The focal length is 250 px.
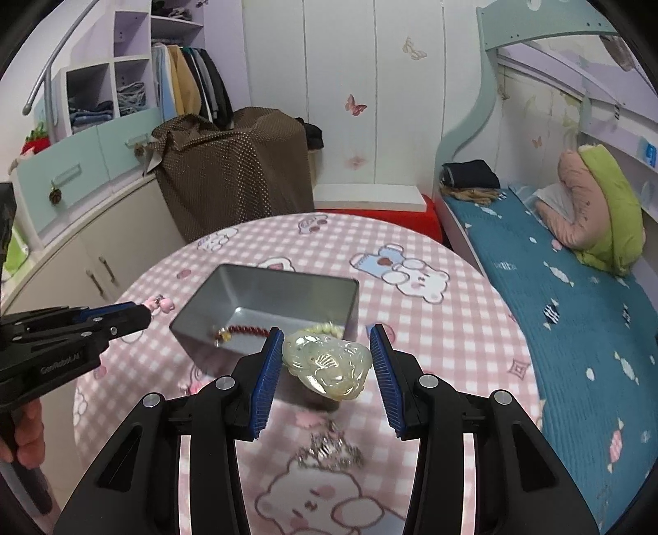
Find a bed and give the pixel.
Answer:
[576,309]

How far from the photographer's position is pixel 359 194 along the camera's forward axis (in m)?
1.406

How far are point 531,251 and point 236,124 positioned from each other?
162.7cm

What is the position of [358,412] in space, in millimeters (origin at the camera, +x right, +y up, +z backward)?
(28, -116, -189)

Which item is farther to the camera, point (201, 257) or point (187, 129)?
point (187, 129)

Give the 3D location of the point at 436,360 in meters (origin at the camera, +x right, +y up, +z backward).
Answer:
(0.109, -0.084, -0.220)

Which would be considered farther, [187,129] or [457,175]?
[457,175]

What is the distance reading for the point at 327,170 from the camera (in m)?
1.526

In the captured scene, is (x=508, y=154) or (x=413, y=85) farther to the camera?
(x=508, y=154)

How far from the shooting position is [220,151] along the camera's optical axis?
2.498ft

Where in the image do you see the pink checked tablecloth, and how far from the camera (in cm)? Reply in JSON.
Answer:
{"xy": [432, 329], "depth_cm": 25.0}

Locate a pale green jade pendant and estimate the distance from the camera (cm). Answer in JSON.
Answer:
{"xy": [329, 364], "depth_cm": 11.0}

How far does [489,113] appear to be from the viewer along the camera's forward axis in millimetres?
1054

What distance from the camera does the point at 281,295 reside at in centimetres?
26.0

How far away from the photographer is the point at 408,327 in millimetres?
256

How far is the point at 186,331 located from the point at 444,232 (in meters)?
1.385

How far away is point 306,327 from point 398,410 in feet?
0.672

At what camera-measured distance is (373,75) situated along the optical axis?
109.8 cm

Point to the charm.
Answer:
[161,305]

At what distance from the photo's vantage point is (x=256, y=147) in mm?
768

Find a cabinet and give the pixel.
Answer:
(82, 255)

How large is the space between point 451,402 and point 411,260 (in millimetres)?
303
